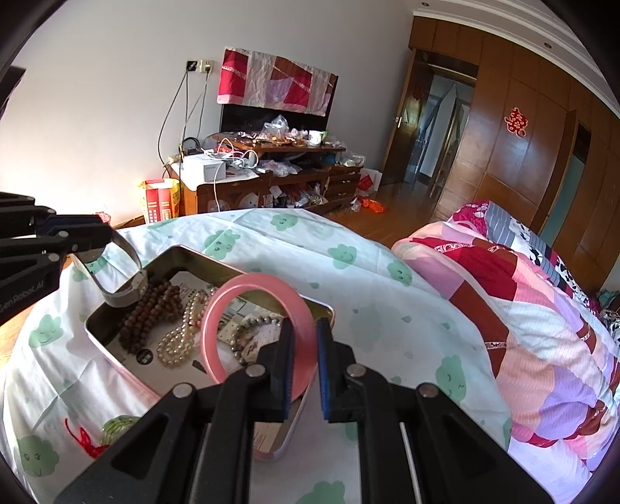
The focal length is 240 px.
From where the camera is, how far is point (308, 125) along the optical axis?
5.174ft

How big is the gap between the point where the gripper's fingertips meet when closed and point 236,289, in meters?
0.046

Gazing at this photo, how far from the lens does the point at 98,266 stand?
23.4 centimetres

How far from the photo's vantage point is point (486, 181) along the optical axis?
1974 mm

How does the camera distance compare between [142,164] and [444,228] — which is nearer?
[444,228]

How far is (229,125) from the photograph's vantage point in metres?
1.222

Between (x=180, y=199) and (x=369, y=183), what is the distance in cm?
202.8

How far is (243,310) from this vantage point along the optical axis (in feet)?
0.836

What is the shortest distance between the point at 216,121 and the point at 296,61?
26.32 inches

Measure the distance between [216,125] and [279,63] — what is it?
0.568 m

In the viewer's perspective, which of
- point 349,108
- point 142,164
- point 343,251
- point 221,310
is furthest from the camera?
point 349,108

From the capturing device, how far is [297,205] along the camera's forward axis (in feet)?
5.270

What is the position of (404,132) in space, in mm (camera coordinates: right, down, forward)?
(1424, -1842, 2724)

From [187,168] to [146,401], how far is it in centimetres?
114.8

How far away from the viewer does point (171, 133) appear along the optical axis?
1.087 metres

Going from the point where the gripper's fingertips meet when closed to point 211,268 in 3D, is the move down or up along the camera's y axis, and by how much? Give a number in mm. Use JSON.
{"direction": "up", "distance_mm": 31}

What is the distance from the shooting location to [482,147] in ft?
6.131

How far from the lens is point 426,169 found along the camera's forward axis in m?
4.139

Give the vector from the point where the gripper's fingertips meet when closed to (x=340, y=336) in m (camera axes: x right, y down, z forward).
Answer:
(0.040, 0.044, 0.123)

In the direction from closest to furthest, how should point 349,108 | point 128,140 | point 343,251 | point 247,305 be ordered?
point 247,305
point 343,251
point 128,140
point 349,108

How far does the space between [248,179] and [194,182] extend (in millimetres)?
277

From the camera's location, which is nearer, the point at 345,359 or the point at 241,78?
the point at 345,359

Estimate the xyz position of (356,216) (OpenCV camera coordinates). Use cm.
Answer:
(47.2, -41.3, 201.6)

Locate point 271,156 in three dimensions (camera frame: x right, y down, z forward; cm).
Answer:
(-20.0, -68.2, 139.0)

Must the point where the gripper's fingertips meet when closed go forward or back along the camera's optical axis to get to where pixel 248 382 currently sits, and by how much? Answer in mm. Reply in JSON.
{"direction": "back", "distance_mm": 58}

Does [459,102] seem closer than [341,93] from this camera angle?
No

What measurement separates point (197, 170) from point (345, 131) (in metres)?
1.628
